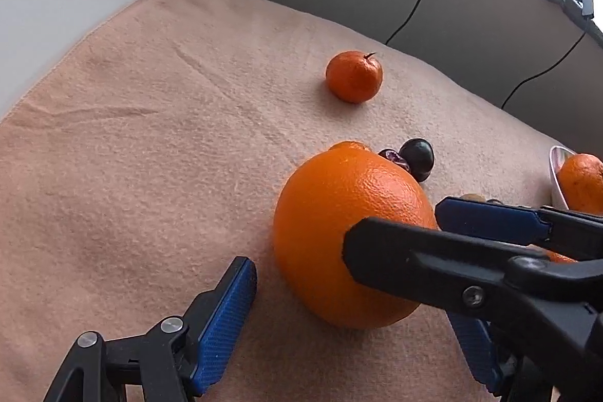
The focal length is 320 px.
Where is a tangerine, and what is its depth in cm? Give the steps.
Position in the image: (354, 74)
Edge pixels: (325, 77), (382, 77)
Span in pixels = 382 - 325 = 57 px
Physical span: about 4.0 cm
Distance = focal length * physical span / span in pixels = 320 * 4.0 / 57 = 22.5 cm
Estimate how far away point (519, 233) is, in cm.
13.5
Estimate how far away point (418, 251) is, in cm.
7.3
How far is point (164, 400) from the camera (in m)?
0.047
